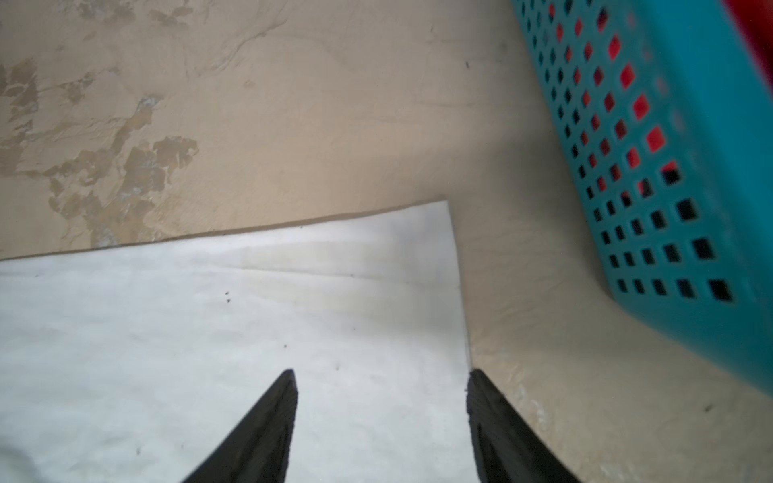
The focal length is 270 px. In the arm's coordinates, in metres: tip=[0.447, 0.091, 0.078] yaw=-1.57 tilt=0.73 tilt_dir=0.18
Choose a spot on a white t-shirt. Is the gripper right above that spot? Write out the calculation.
White t-shirt: pixel (209, 335)
Going straight down, the gripper lands at: (396, 363)
Gap right in the image ≈ -0.117 m
Gap up in the image ≈ 0.013 m
Image right, in the arm's axes = (cos(yaw), sin(yaw)) = (cos(-1.57), sin(-1.57)) = (0.001, -1.000)
Image up, in the arm's axes = (-sin(yaw), cos(yaw)) = (1.000, 0.001)
Move = gap right · image right + gap up · image up = -0.117 · (0.001, -1.000) + 0.013 · (1.000, 0.001) = (0.013, 0.117) m
Goal = tip + move = (0.447, 0.091) + (0.013, 0.117) = (0.460, 0.208) m
Distance to move = √(0.013² + 0.117²) = 0.118 m
Lined up (within 0.02 m)? 0.118 ≥ 0.02, so no
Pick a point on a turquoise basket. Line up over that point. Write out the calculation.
Turquoise basket: pixel (670, 209)
Going straight down, the gripper lands at: (396, 363)
Gap right in the image ≈ 0.090 m
Gap up in the image ≈ 0.053 m
Image right, in the arm's axes = (cos(yaw), sin(yaw)) = (cos(-1.57), sin(-1.57)) = (0.001, -1.000)
Image up, in the arm's axes = (-sin(yaw), cos(yaw)) = (1.000, 0.001)
Move = gap right · image right + gap up · image up = 0.090 · (0.001, -1.000) + 0.053 · (1.000, 0.001) = (0.053, -0.090) m
Goal = tip + move = (0.447, 0.091) + (0.053, -0.090) = (0.500, 0.001) m
Distance to move = √(0.053² + (-0.090)²) = 0.104 m
Lined up before the move (within 0.02 m)? 0.104 ≥ 0.02, so no
